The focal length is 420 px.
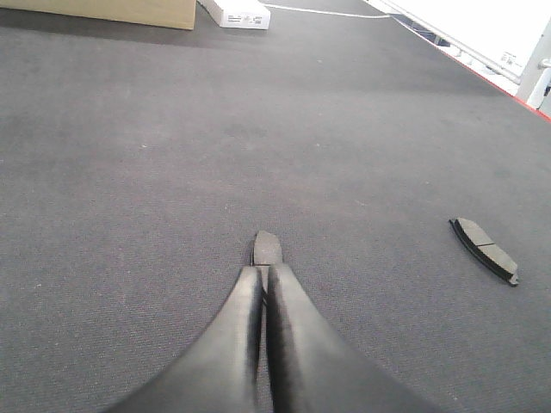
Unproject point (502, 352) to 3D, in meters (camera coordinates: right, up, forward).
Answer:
(0.236, -0.164, 0.426)

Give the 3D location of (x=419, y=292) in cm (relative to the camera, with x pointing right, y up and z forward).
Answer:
(17.0, -11.6, 47.1)

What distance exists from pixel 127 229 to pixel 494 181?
1.922ft

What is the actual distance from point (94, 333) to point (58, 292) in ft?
0.190

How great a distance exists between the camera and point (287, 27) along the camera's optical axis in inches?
45.23

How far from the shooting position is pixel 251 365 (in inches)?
2.78

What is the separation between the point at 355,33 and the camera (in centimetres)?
121.1

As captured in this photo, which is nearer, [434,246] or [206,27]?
[434,246]

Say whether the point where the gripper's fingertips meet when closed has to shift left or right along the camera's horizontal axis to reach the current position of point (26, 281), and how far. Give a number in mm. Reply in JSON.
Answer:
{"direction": "left", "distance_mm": 201}

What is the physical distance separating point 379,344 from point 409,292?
0.283ft

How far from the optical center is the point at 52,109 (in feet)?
2.134

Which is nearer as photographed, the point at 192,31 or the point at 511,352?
the point at 511,352

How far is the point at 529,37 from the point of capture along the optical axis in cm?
112.0

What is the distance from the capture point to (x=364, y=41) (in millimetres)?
1152

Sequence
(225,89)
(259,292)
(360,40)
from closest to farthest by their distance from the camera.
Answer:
(259,292)
(225,89)
(360,40)

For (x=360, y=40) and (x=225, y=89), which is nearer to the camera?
(x=225, y=89)

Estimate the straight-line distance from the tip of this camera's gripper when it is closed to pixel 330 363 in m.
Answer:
0.050

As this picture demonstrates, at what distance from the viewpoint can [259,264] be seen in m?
0.448

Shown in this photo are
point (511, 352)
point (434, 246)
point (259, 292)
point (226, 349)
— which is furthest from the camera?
point (434, 246)

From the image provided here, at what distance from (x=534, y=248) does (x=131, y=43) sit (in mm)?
842

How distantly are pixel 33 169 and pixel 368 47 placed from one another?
877mm

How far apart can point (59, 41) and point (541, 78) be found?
112.6 centimetres

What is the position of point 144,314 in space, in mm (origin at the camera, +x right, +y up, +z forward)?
(-101, -106, 358)

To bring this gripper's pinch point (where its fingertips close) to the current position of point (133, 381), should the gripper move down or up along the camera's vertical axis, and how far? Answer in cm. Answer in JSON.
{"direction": "down", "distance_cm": 11.1}

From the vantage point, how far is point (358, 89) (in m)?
0.936

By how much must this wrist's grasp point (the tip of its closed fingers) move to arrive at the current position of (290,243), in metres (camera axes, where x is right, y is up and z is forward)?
(0.030, -0.035, 0.380)

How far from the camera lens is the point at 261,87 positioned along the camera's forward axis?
2.603 feet
